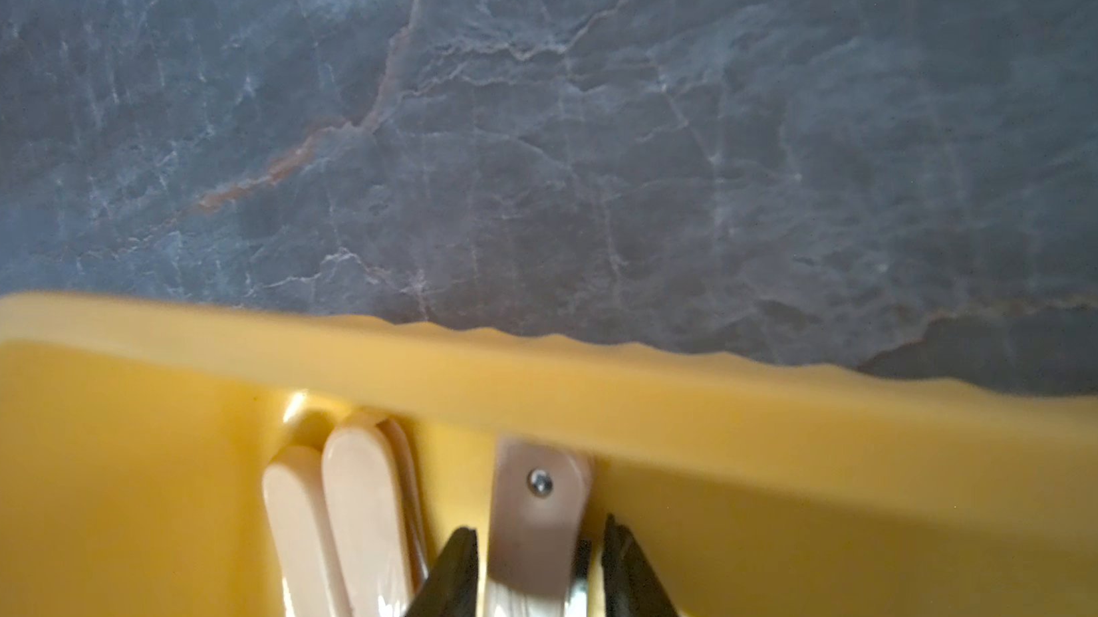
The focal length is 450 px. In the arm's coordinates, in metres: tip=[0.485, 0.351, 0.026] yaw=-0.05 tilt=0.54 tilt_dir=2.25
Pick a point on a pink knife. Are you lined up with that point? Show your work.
Pink knife: pixel (531, 575)
Going straight down, the gripper lands at: (536, 558)
Error right in the image ≈ 0.002 m
Error up in the image ≈ 0.001 m
Image right, in the arm's axes = (cos(yaw), sin(yaw)) = (cos(-0.05), sin(-0.05)) = (0.999, -0.050)
Image up, in the arm's axes = (-sin(yaw), cos(yaw)) = (0.050, 0.999)
Move = error right × image right + error up × image up = 0.002 × (0.999, -0.050) + 0.001 × (0.050, 0.999) = (0.002, 0.001) m
Target = tip + move = (0.485, 0.351) + (0.002, 0.001) = (0.487, 0.352) m
Length of the move = √(0.002² + 0.001²) = 0.002 m
Lined up (within 0.02 m)? 0.002 < 0.02, so yes
